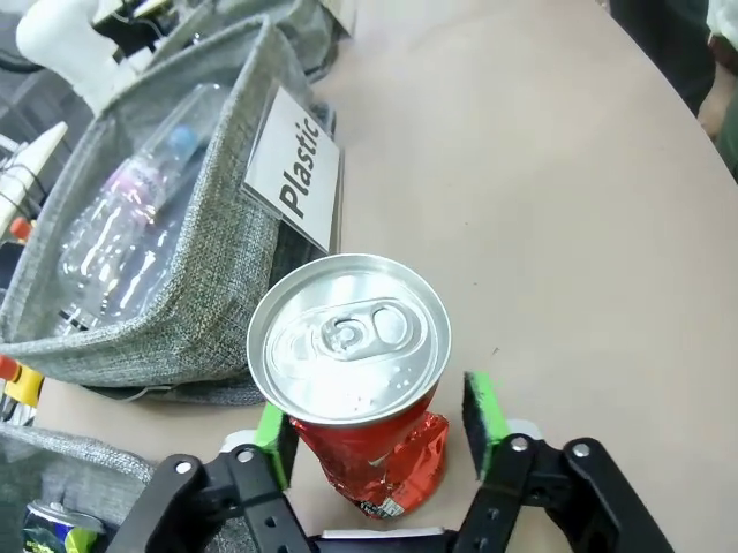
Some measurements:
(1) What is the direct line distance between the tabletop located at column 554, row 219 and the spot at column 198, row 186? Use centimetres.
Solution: Around 20.5 cm.
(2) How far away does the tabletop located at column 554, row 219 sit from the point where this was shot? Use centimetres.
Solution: It's roughly 24.2 cm from the lens.
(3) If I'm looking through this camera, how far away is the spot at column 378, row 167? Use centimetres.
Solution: 31.1 cm.
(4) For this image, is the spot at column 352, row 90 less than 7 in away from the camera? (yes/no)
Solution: no
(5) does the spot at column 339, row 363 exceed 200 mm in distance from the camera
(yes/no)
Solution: no
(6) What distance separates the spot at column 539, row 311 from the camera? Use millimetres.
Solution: Roughly 215 mm from the viewpoint.
